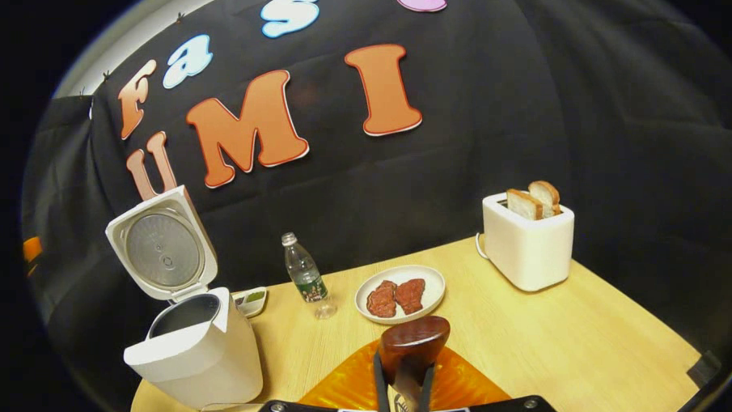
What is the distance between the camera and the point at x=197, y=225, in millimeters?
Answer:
446 mm
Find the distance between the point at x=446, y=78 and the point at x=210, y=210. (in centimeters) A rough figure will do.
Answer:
85 cm
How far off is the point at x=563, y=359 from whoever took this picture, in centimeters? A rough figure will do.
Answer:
23 cm
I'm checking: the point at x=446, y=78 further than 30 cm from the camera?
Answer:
yes
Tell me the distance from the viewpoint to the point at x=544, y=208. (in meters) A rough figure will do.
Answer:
0.38 m
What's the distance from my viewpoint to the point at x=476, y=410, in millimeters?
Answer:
52 mm
